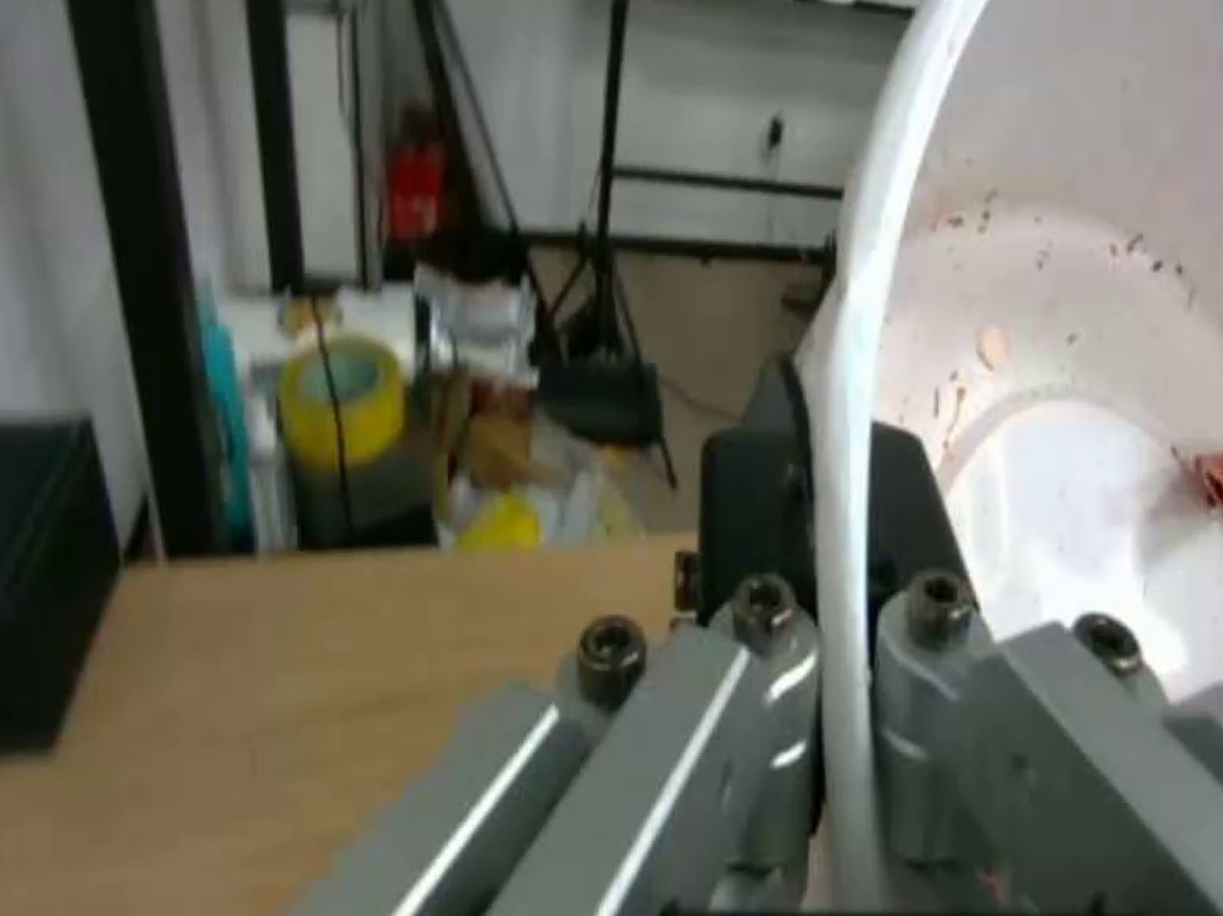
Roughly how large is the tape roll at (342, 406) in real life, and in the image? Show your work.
Physical span ≈ 14.2 cm
Opposite edges: (333, 339), (351, 465)
Span in the image = √((351 - 333)² + (465 - 339)²) = 127 px
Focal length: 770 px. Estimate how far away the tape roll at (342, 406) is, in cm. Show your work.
Depth = focal length · physical span / span in the image = 770 · 14.2 / 127 = 86.1 cm
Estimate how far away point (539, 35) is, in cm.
241.6
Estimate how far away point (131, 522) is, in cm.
74.6
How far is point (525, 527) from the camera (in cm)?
141.6
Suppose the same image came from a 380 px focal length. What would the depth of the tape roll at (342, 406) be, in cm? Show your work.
Depth = focal length · physical span / span in the image = 380 · 14.2 / 127 = 42.5 cm
